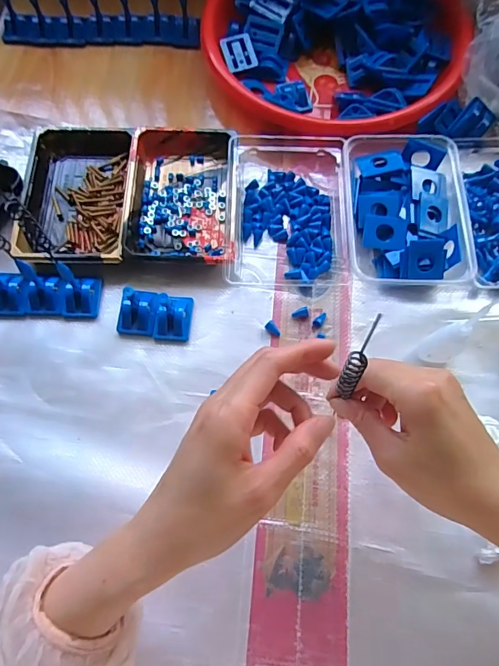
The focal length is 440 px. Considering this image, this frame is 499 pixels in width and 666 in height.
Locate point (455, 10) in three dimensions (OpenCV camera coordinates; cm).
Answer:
(23.7, -36.9, 53.6)

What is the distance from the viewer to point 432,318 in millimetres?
420

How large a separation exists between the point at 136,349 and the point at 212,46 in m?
0.364

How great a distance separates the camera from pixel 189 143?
51.0cm

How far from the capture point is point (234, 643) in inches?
12.37

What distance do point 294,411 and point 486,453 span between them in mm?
118

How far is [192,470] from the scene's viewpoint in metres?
0.230

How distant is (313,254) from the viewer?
447 millimetres

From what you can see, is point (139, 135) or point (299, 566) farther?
point (139, 135)

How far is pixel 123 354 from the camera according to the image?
0.412 meters

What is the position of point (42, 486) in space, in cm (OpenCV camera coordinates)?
(-17.2, 12.9, 36.0)

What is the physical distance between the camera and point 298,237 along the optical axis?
455 millimetres

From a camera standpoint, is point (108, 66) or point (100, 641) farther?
point (108, 66)

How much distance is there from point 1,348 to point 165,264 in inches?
6.83

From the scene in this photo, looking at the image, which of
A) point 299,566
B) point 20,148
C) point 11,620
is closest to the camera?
point 11,620

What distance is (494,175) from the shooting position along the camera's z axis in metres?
0.469

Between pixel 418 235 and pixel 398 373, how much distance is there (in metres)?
0.219

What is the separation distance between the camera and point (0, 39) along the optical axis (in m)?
0.583

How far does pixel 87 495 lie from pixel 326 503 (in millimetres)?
200

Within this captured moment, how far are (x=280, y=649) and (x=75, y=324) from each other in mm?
331

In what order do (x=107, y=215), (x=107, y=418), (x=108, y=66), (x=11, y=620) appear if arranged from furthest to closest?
(x=108, y=66), (x=107, y=215), (x=107, y=418), (x=11, y=620)

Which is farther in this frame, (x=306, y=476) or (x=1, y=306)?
(x=1, y=306)

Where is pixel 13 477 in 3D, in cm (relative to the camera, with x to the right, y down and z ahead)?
(-19.6, 12.1, 36.1)
